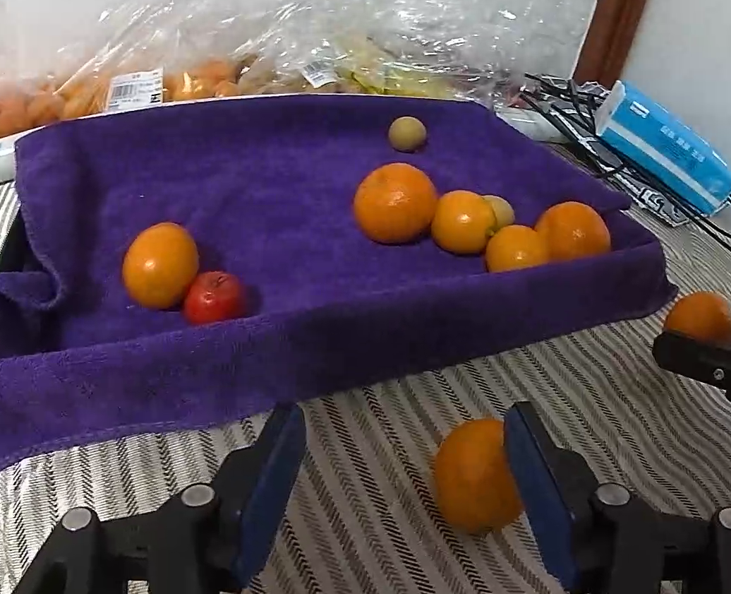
[request] What's the camera depth reading for pixel (575,538)? [centimeters]
[reply] 5.9 centimetres
[request] Which object lies further away from the lens, pixel (521,295) or pixel (190,494)?
[reply] pixel (521,295)
[request] For pixel (632,446) and pixel (303,4), whose distance to the camera is larger?
[reply] pixel (303,4)
